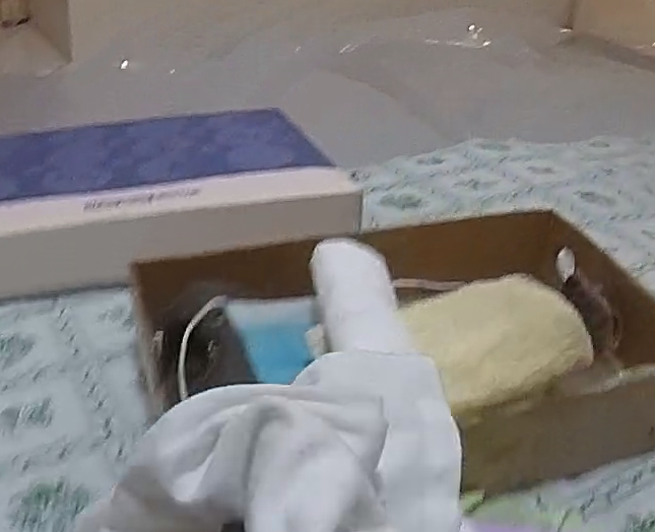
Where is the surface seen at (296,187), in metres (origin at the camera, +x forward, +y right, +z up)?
(0.629, -0.026, 0.066)

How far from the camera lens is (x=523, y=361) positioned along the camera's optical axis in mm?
443

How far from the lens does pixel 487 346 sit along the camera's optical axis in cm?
45.0

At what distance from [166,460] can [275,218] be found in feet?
1.56

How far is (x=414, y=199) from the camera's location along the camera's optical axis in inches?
29.88

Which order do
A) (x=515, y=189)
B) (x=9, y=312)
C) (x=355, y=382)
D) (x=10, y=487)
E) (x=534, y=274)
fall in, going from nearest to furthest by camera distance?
(x=355, y=382)
(x=10, y=487)
(x=9, y=312)
(x=534, y=274)
(x=515, y=189)

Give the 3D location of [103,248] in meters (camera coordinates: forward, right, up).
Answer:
(0.579, -0.176, 0.016)

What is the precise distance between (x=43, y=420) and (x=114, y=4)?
1052 millimetres

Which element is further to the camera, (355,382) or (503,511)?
(503,511)

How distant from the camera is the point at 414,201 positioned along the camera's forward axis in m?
0.75

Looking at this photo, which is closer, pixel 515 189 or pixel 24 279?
pixel 24 279

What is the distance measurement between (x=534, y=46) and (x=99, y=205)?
120.7 cm

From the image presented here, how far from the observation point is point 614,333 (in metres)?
0.51

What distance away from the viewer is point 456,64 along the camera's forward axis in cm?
130.9

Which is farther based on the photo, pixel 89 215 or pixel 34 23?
pixel 34 23

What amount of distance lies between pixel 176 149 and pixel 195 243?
15.1 centimetres

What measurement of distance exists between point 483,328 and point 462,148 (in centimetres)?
48.5

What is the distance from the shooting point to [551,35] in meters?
1.69

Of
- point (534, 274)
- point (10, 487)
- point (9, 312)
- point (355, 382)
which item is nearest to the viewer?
point (355, 382)

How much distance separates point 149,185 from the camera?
63.4 centimetres

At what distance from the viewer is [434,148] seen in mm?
905

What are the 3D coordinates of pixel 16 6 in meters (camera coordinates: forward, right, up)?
(1.792, -0.796, 0.702)

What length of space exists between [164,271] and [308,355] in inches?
5.07
